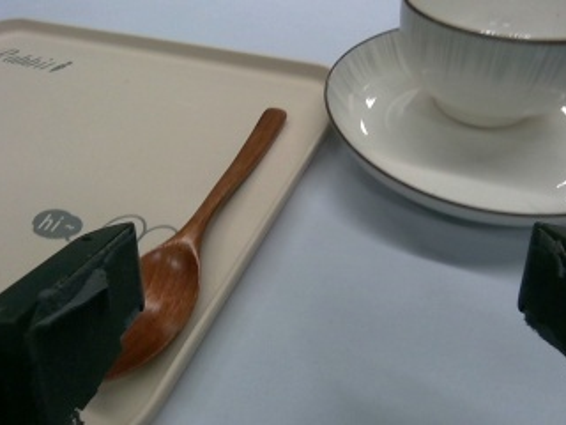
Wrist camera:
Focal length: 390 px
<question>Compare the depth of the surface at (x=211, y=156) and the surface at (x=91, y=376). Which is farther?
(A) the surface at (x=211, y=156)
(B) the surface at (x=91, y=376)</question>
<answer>(A)</answer>
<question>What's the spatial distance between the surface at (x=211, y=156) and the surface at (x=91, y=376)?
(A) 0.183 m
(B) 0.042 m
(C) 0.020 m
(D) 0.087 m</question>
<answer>(A)</answer>
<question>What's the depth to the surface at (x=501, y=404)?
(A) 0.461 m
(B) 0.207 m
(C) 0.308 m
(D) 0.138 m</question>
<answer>(D)</answer>
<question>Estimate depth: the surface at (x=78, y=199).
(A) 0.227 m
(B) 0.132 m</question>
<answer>(A)</answer>
